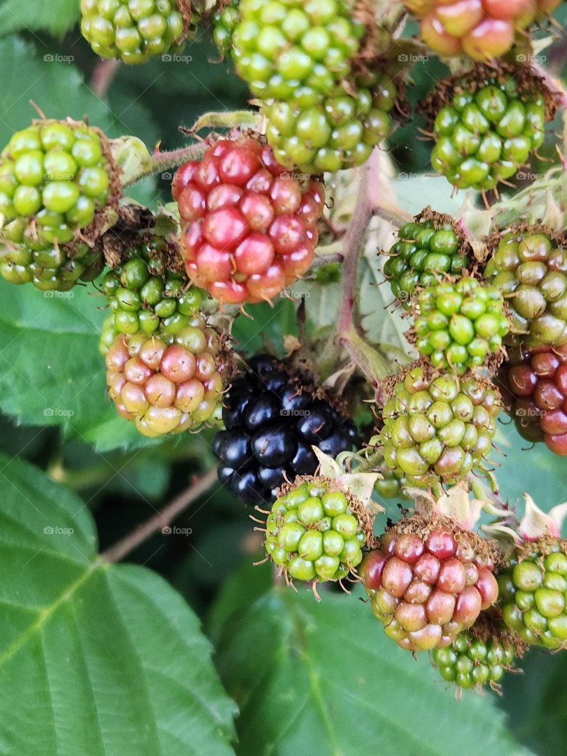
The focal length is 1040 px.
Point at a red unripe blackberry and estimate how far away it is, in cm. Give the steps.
Location: (245, 221)
Opposite edges: (226, 139), (265, 299)
Span in pixels = sqrt((265 - 226)^2 + (299 - 139)^2) = 165 px
Physical span: about 1.8 cm
Distance from the camera = focal length * physical span / span in pixels = 1040 * 1.8 / 165 = 11.3 cm
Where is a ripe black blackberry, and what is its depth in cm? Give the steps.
Location: (275, 430)
Opposite edges: (233, 492), (307, 386)
Span in pixels = sqrt((307 - 233)^2 + (492 - 386)^2) = 129 px
Physical span: about 1.8 cm
Distance from the camera = focal length * physical span / span in pixels = 1040 * 1.8 / 129 = 14.5 cm
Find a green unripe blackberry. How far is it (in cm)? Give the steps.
Location: (331, 123)
Opposite edges: (271, 146), (396, 97)
Span in pixels = sqrt((396 - 271)^2 + (146 - 97)^2) = 134 px
Physical span: about 1.4 cm
Distance from the camera = focal length * physical span / span in pixels = 1040 * 1.4 / 134 = 10.9 cm
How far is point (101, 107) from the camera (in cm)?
18.4
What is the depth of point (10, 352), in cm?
17.5
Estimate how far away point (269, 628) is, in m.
0.187
